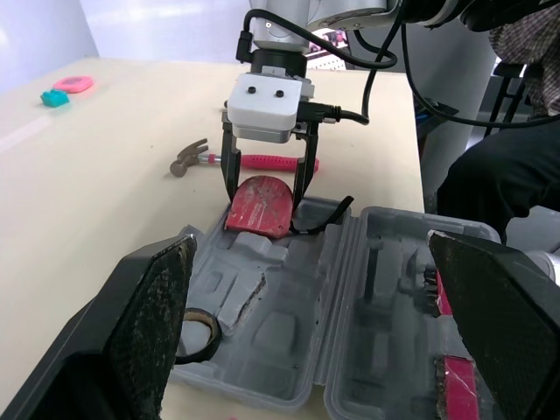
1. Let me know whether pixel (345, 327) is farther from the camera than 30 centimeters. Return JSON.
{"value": false}
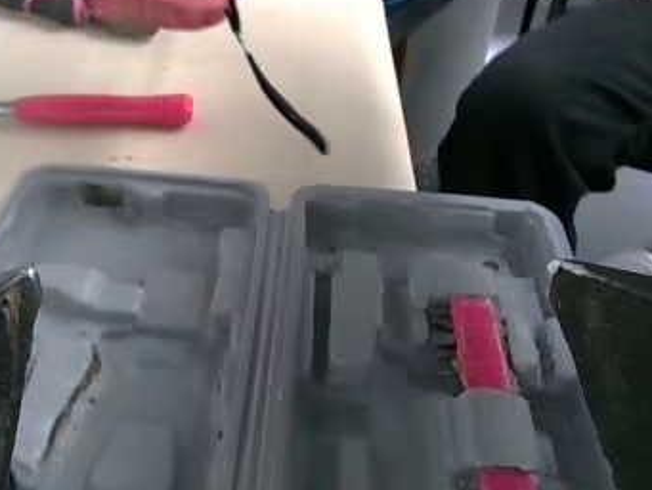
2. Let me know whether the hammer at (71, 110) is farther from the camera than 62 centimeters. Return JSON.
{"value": false}
